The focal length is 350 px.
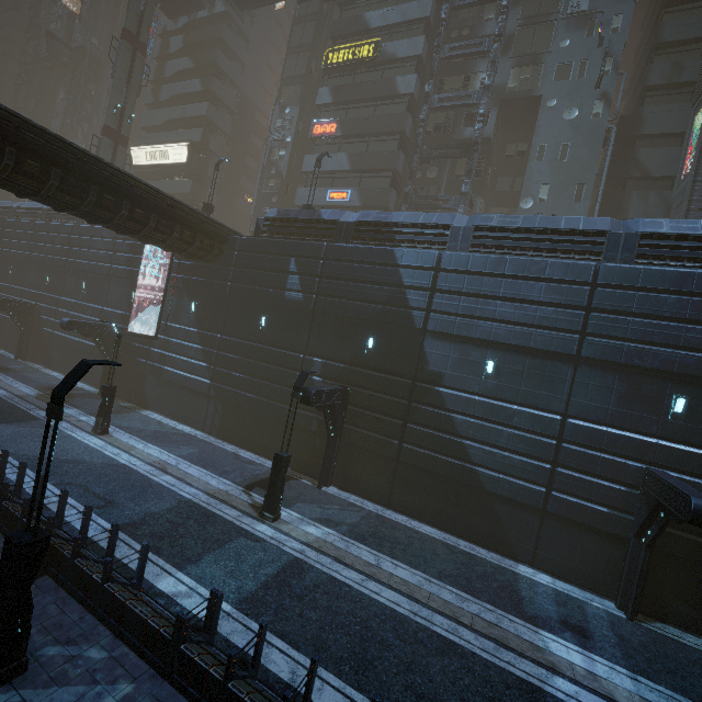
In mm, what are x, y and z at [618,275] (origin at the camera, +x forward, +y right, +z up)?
(12930, 9839, 2768)

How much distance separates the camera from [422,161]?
2983cm

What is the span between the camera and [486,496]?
14.4m

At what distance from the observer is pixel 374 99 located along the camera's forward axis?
94.8 feet

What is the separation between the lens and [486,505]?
1439cm

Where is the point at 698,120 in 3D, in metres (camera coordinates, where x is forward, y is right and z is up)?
(36.50, 36.10, 24.01)

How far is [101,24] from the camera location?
53188 mm

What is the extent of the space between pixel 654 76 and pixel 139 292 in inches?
1522

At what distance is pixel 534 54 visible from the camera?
2656 centimetres

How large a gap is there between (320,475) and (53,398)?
12190mm

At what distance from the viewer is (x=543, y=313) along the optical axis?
13859mm

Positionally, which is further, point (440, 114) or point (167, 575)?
point (440, 114)

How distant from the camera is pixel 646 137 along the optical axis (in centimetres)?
2488

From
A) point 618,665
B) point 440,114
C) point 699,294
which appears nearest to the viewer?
point 618,665

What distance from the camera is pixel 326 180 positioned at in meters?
30.4

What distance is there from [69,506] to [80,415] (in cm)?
1043

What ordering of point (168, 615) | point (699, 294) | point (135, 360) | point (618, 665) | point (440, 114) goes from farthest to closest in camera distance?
point (440, 114) > point (135, 360) > point (699, 294) > point (618, 665) > point (168, 615)

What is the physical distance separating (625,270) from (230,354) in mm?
18975

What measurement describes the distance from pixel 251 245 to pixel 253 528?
15.0 metres

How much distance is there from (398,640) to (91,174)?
63.4 feet

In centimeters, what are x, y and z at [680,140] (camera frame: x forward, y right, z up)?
(2412, 2265, 1444)

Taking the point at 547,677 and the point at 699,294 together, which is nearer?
the point at 547,677

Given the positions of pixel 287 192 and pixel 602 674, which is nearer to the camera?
pixel 602 674
